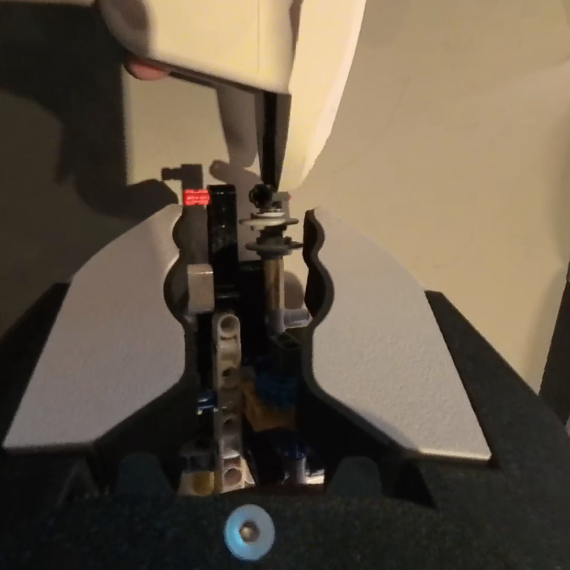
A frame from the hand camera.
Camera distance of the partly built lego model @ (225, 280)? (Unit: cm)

It's about 13.7 centimetres away.

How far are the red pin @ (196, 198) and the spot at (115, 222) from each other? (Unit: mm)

Best guess: 40 millimetres.

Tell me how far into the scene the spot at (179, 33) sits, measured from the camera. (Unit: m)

It's roughly 0.090 metres from the lens.

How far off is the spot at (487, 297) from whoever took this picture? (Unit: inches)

Approximately 8.7 inches.

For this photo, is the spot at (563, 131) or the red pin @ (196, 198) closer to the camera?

Should be the red pin @ (196, 198).

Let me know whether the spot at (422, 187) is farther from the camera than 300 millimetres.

no

